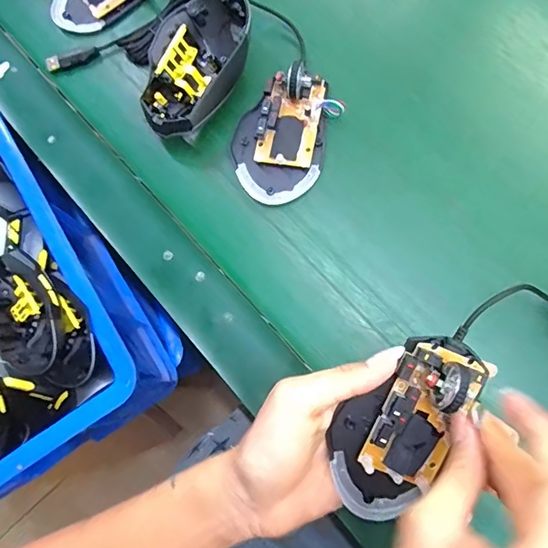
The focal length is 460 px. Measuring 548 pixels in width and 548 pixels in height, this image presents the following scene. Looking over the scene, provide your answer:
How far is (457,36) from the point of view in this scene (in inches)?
14.36

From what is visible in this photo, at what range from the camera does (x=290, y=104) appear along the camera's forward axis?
14.34 inches

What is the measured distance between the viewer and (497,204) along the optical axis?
33.1 cm

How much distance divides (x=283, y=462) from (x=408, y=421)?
73 millimetres

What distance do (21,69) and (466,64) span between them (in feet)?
1.254

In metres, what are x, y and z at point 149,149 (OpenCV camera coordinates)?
(-0.104, -0.104, 0.388)

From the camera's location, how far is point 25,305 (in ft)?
1.407

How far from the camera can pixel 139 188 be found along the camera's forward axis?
15.13 inches

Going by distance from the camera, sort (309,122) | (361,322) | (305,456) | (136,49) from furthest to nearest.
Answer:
1. (136,49)
2. (309,122)
3. (361,322)
4. (305,456)

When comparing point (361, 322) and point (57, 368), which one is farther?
point (57, 368)

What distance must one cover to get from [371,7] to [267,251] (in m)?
0.223

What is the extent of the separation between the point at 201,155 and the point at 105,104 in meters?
0.105

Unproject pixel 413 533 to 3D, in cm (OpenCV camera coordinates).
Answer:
(6.3, 11.7, 20.9)

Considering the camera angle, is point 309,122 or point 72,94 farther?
point 72,94

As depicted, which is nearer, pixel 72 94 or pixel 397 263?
pixel 397 263

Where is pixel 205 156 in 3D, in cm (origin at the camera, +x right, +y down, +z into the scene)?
(-5.5, -9.5, 37.5)

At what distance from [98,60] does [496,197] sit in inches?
13.81

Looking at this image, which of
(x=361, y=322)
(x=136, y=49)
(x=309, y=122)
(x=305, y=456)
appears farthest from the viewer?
(x=136, y=49)

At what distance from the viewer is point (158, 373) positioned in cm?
51.6

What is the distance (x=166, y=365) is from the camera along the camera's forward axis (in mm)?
530

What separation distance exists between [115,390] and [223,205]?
187 millimetres

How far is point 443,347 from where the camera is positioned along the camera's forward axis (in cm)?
25.6

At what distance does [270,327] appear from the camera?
0.339 m
